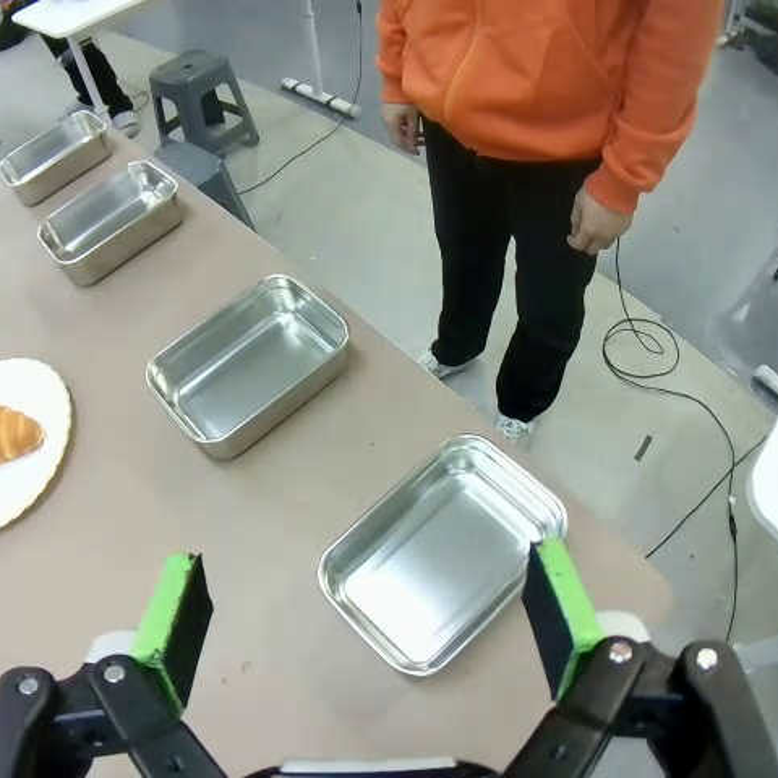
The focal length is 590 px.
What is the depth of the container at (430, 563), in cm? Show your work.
Real size ≈ 18.4 cm
Edge pixels: (360, 632), (525, 472)
Size in pixels = √((525 − 360)² + (632 − 472)²) = 230 px
Distance = focal length × real size ÷ size in pixels = 590 × 18.4 ÷ 230 = 47.2 cm
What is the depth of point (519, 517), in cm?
48.1
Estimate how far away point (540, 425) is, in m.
1.48
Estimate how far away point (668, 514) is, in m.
1.30
